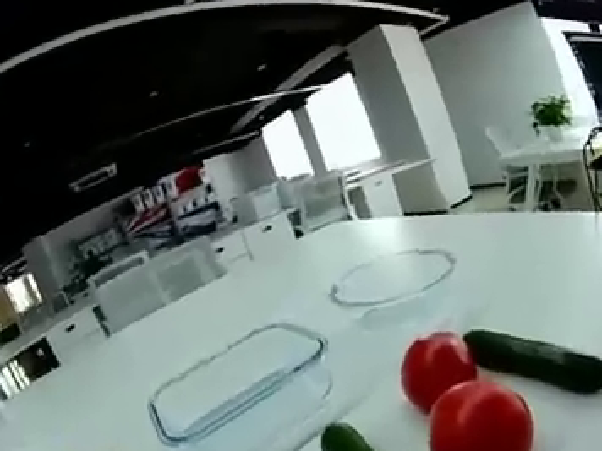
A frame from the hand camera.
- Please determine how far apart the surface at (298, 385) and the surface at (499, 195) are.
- around 14.5ft
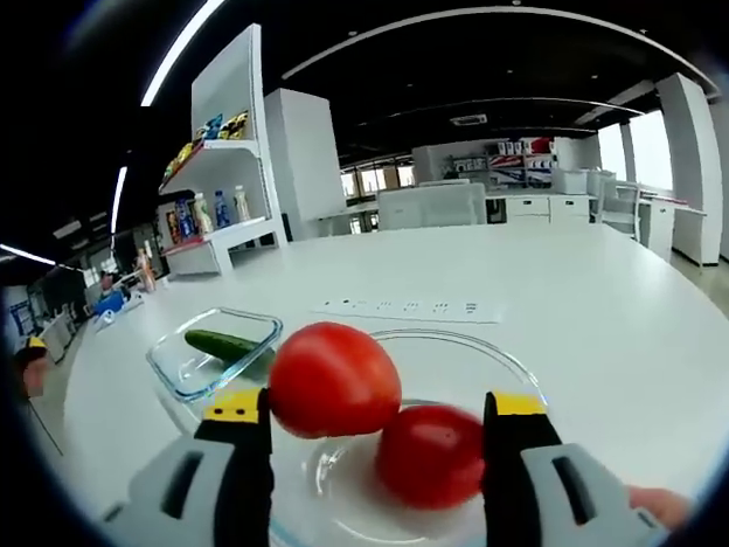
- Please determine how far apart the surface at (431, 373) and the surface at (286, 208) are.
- around 9.6ft
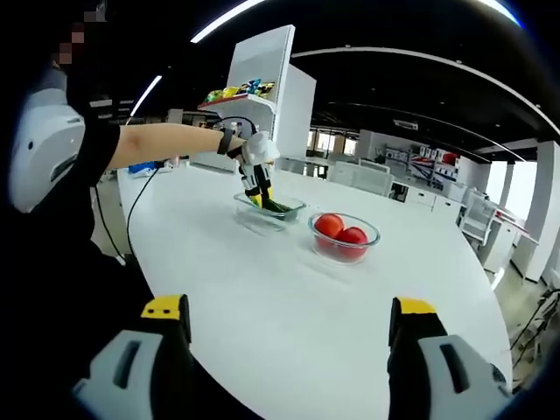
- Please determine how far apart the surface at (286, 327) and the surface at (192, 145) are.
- around 1.3ft
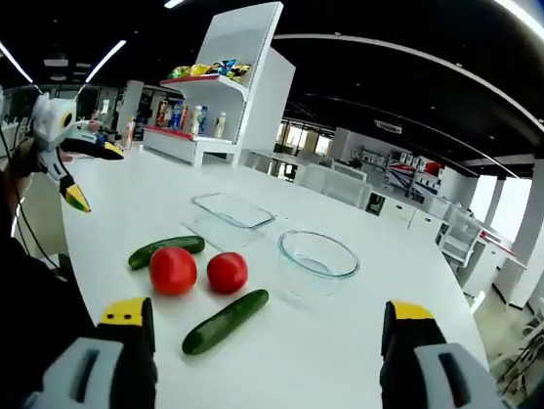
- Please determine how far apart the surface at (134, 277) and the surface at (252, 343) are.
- around 0.7ft
